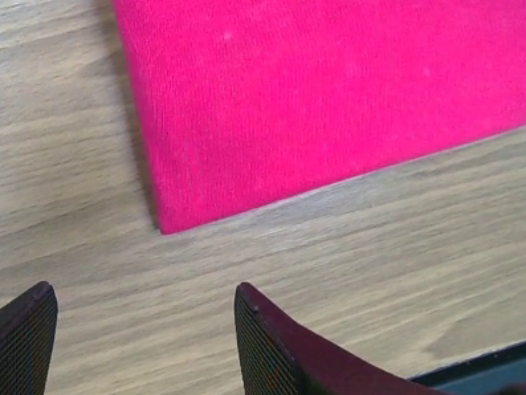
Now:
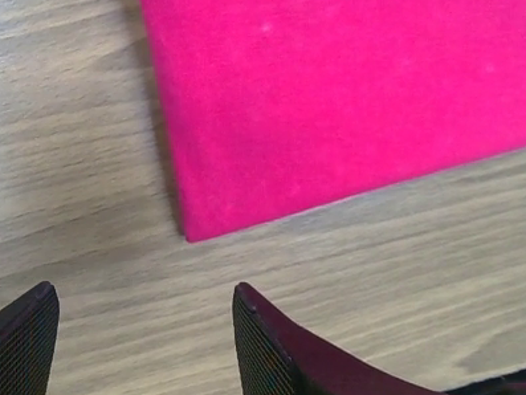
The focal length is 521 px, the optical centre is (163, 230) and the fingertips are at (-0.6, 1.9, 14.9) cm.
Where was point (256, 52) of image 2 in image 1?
[219, 58]
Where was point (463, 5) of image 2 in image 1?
[399, 18]
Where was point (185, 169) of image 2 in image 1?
[159, 165]
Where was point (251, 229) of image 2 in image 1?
[223, 222]
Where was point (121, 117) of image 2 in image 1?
[105, 119]
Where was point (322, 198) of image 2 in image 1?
[285, 192]
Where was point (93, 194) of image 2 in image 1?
[80, 191]
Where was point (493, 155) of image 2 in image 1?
[436, 152]
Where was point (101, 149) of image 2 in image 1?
[87, 148]
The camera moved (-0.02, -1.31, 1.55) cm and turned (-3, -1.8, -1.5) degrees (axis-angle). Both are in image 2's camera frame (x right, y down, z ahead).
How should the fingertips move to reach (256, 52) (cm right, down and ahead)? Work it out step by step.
In image 1: (219, 58)
Lens distortion: small
With the camera's turn undone = (219, 58) rotated by (3, 1.8, 1.5) degrees = (242, 28)
Disparity in y = 28 - 52 = -24 px
Pixels from centre = 28 - 230 = -202 px
Depth = (focal length * move down - pixels from centre * move ahead) / disparity = (521 * (-1.31) - (-202) * 1.55) / (-24) = (-682.51 - (-313.1)) / (-24) = -369.41 / (-24) = 15.4 cm
Right of the camera = (x - centre x) * depth / focal length = (256 - 163) * 15.4 / 521 = 2.7 cm
Down from the camera = (y - centre y) * depth / focal length = (52 - 230) * 15.4 / 521 = -5.3 cm
Offset = (right, down, depth) - fingertips = (2.7, -5.3, 15.4) - (-0.6, 1.9, 14.9) = (3.3, -7.2, 0.5) cm
Between the fingers? no
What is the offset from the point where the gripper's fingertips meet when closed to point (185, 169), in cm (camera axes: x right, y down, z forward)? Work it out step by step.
In image 1: (159, 165)
Lens distortion: small
With the camera's turn undone = (159, 165) rotated by (3, 1.8, 1.5) degrees = (177, 137)
Disparity in y = 137 - 169 = -32 px
Pixels from centre = 137 - 230 = -93 px
Depth = (focal length * move down - pixels from centre * move ahead) / disparity = (521 * (-1.31) - (-93) * 1.55) / (-32) = (-682.51 - (-144.15)) / (-32) = -538.36 / (-32) = 16.8 cm
Right of the camera = (x - centre x) * depth / focal length = (185 - 163) * 16.8 / 521 = 0.7 cm
Down from the camera = (y - centre y) * depth / focal length = (169 - 230) * 16.8 / 521 = -2.0 cm
Offset = (right, down, depth) - fingertips = (0.7, -2.0, 16.8) - (-0.6, 1.9, 14.9) = (1.3, -3.9, 1.9) cm
Between the fingers? no
